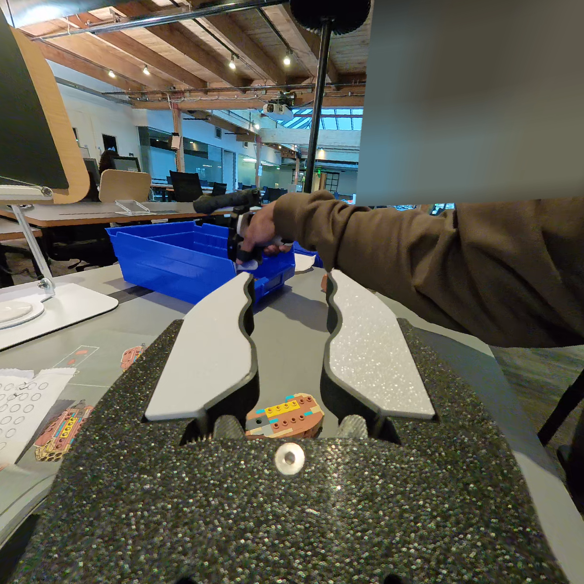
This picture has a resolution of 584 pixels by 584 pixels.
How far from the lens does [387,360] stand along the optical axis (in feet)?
0.249

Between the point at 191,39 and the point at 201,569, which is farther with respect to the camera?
the point at 191,39

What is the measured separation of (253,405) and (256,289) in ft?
1.086

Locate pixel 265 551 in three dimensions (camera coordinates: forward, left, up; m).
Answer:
(0.039, 0.004, -0.041)

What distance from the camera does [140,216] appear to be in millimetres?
1680

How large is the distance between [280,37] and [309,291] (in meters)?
5.407

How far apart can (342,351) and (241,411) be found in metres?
0.036

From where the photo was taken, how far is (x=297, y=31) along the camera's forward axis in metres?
3.639

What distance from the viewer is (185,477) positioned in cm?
4.7

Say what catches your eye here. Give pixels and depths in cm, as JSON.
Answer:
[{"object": "printed instruction sheet", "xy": [63, 423], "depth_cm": 19.9}, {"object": "grey table", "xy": [290, 341], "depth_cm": 35.6}, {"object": "partly built brown lego model", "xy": [284, 417], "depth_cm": 21.6}, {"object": "bin", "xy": [177, 252], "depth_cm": 38.7}]

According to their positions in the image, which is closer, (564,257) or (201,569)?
(201,569)

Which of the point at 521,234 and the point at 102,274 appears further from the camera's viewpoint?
the point at 102,274

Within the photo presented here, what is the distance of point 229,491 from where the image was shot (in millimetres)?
45

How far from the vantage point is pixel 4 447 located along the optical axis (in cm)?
17.2

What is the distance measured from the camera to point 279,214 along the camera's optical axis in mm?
393

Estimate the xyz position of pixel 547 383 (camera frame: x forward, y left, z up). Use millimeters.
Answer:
(1648, -1719, -613)

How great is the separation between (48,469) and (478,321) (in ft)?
1.409

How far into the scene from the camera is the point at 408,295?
33.9cm
